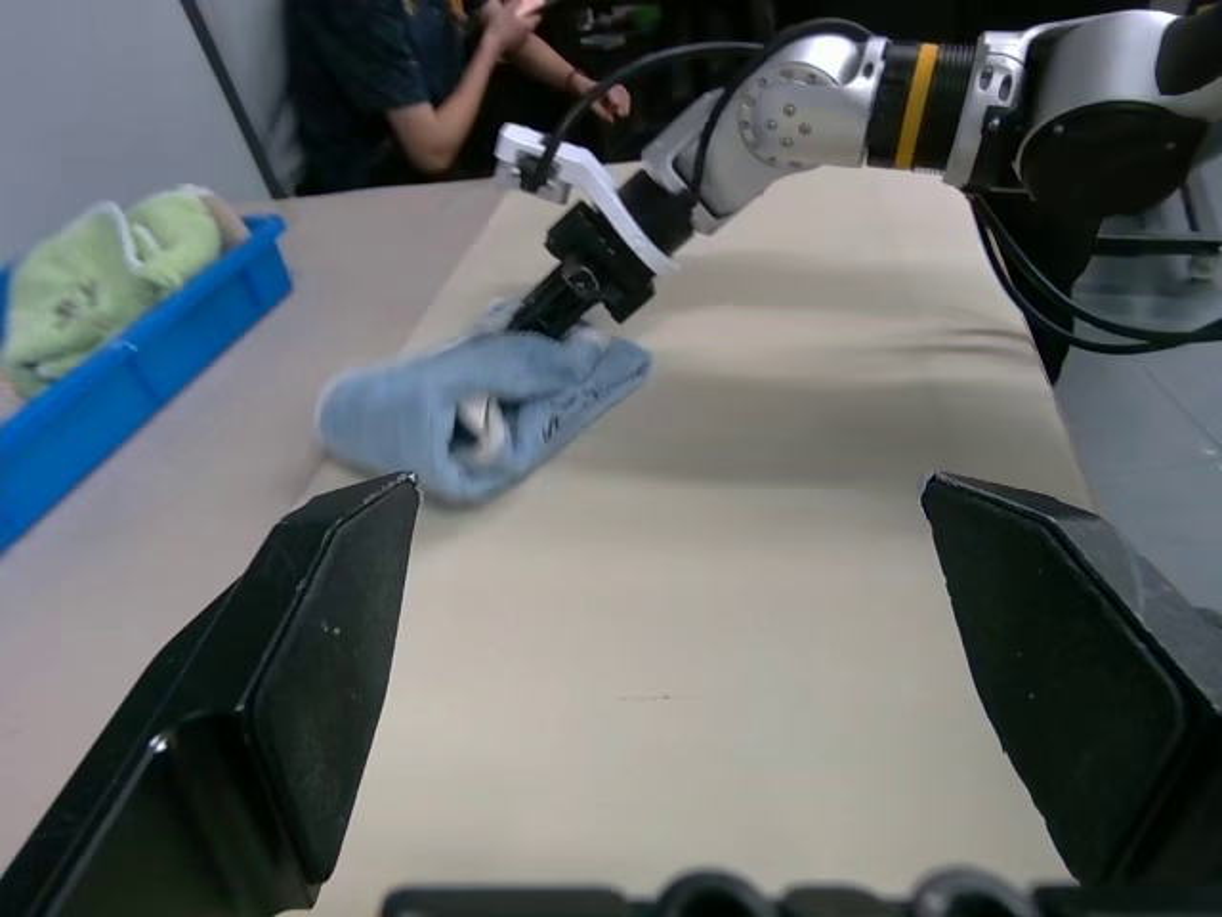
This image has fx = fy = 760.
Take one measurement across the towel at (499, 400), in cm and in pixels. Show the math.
Physical span ≈ 16.8 cm
Opposite edges: (351, 465), (632, 343)
Span in the image = √((632 - 351)² + (465 - 343)²) = 306 px
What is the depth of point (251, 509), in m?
0.415
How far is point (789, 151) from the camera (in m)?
0.352
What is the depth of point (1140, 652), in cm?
6.3
